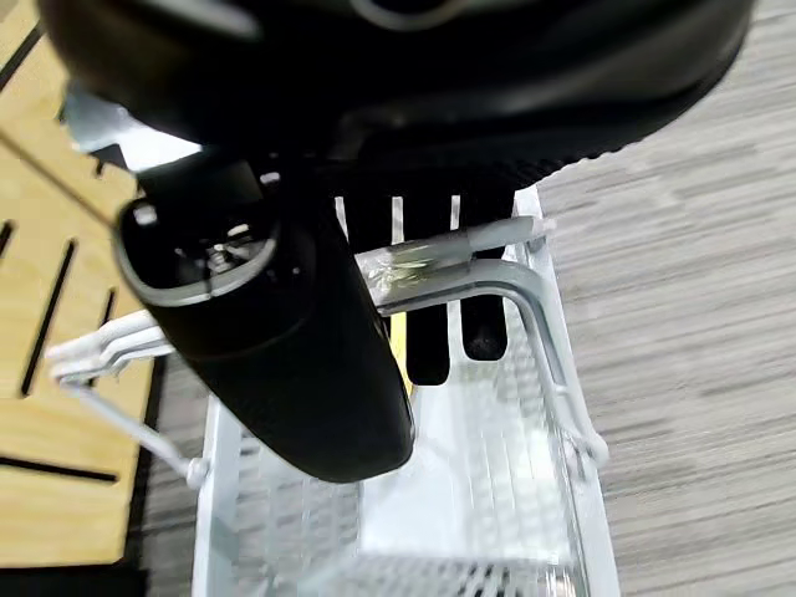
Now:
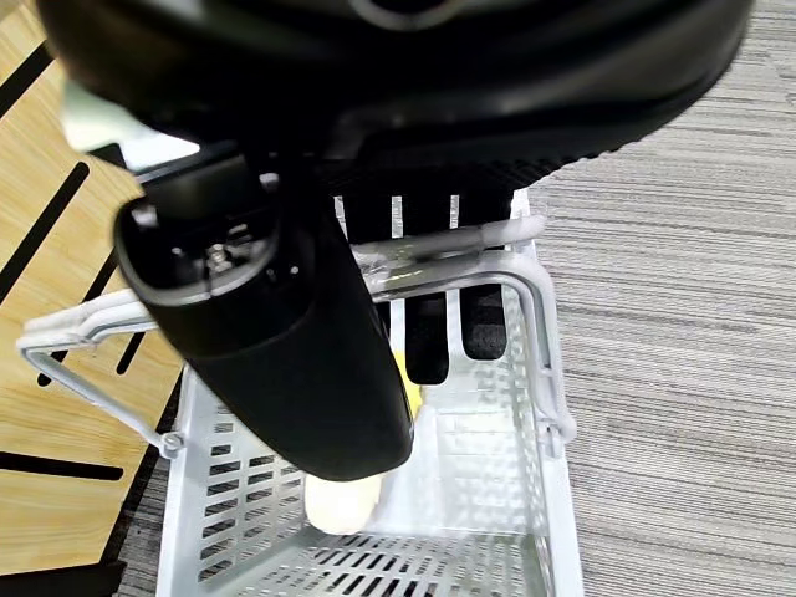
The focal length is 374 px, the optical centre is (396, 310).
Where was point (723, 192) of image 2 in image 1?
hidden
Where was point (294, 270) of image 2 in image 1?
on the gripper
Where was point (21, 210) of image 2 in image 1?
out of view
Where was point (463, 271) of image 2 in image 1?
moved
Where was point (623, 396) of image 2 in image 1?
hidden
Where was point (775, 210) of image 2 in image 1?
hidden
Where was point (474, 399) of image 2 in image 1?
hidden
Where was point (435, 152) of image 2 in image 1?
on the gripper
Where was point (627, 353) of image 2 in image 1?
hidden
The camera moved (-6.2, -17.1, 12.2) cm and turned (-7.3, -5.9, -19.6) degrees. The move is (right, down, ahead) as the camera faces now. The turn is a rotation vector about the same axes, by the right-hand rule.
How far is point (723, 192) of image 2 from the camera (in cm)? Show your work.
Same point in image 1: hidden, so can't triangulate
Depth ≈ 72.6 cm
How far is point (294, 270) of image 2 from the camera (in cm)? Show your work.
Same point in image 1: it moves with the camera, so can't triangulate
Depth ≈ 5.5 cm
